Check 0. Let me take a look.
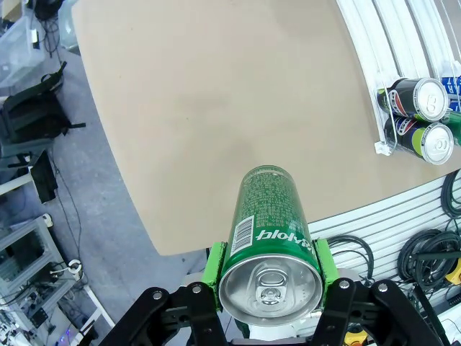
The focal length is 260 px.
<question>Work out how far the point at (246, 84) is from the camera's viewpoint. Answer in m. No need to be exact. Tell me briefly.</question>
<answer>0.41 m or so.</answer>
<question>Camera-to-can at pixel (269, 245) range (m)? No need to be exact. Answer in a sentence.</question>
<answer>It's roughly 0.11 m from the lens.</answer>
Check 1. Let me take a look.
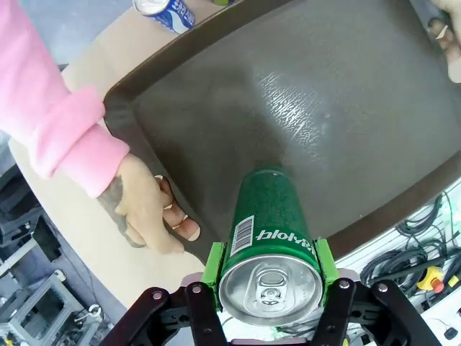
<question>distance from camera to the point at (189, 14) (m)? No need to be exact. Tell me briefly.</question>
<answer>About 0.34 m.</answer>
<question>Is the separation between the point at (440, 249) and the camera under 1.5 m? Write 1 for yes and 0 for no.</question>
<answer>1</answer>
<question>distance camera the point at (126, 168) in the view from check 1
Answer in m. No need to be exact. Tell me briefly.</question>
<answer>0.22 m.</answer>
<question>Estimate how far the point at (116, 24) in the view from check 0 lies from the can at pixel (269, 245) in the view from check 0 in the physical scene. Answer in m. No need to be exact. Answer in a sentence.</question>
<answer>It's about 0.50 m.</answer>
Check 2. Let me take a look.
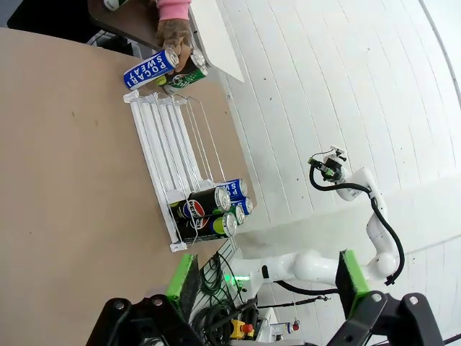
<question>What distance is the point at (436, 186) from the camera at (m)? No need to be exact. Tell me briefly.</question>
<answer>Depth: 1.61 m.</answer>
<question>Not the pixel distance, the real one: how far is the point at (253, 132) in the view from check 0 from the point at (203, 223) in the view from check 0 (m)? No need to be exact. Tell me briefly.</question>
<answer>About 0.20 m apart.</answer>
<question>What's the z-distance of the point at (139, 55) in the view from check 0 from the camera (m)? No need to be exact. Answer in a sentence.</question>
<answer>That's 0.42 m.</answer>
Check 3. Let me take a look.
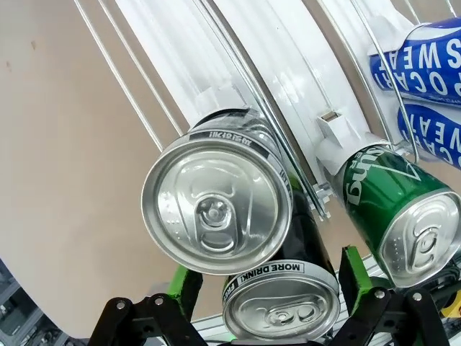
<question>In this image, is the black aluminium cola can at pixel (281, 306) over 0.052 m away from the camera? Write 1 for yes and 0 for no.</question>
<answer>1</answer>
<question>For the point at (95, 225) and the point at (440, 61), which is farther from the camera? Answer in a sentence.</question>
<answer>I'd go with the point at (95, 225).</answer>
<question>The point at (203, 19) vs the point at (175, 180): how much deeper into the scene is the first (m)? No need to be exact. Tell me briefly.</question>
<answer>Just about 0.10 m.</answer>
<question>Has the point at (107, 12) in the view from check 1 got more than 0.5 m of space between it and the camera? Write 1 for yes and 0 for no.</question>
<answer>1</answer>
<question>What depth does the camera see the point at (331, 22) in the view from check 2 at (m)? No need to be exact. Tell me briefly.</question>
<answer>1.69 m.</answer>
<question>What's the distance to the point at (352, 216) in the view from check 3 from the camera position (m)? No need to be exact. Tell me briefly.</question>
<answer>0.13 m.</answer>
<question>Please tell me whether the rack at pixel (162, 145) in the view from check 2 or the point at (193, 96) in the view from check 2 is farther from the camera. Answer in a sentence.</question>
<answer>The farther one is the point at (193, 96) in the view from check 2.</answer>
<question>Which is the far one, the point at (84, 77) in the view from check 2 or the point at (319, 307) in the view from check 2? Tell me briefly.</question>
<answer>Probably the point at (319, 307) in the view from check 2.</answer>
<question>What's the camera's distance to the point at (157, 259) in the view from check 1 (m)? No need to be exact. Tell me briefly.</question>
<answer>Depth: 0.53 m.</answer>
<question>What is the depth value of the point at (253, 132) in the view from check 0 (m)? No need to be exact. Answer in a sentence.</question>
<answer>It's about 0.44 m away.</answer>
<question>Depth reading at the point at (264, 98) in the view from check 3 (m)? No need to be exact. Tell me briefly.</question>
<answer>Close to 0.20 m.</answer>
